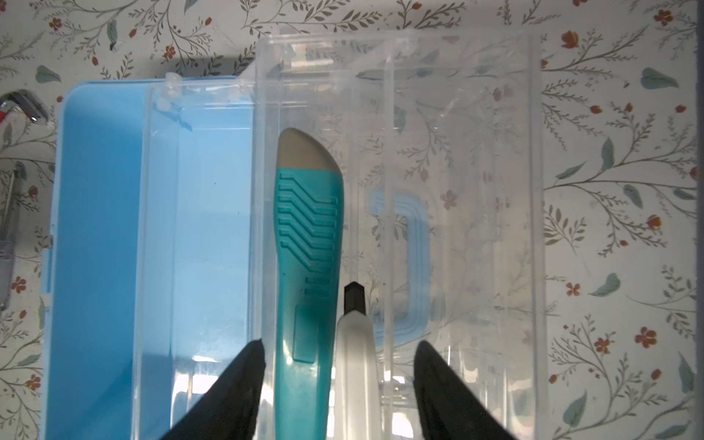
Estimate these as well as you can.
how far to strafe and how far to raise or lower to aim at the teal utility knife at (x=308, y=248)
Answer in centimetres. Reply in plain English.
About 1.3 cm left and 2.4 cm up.
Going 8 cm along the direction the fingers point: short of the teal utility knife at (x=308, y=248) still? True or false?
false
